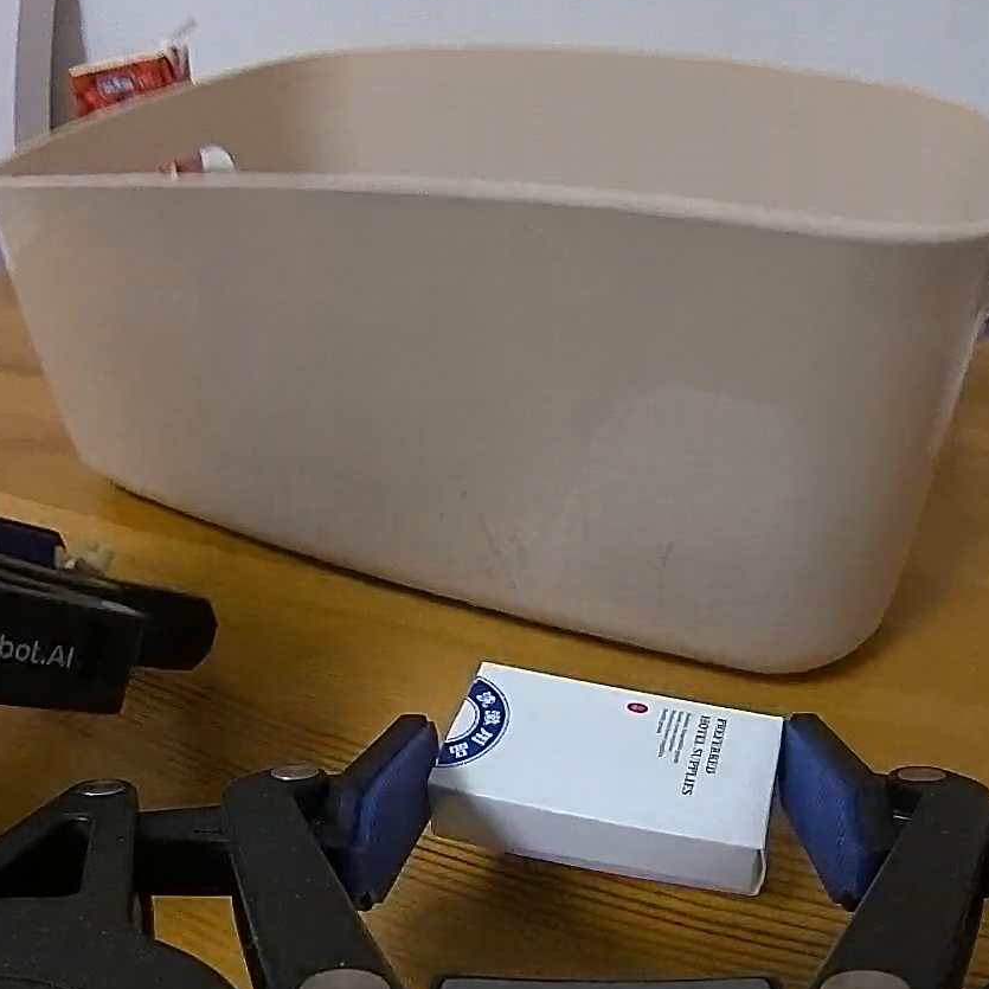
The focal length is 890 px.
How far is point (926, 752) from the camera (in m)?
0.199
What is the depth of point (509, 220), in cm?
14.5
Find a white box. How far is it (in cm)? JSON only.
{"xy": [562, 770], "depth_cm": 12.9}
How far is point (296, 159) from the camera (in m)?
0.353
